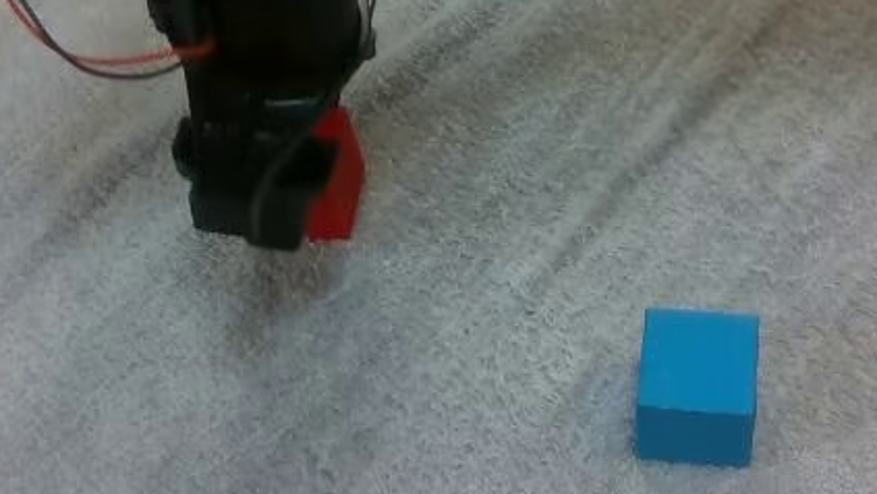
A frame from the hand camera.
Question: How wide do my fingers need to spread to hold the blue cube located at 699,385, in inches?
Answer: 1.5 inches wide.

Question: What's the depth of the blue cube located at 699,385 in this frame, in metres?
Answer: Depth: 0.424 metres.

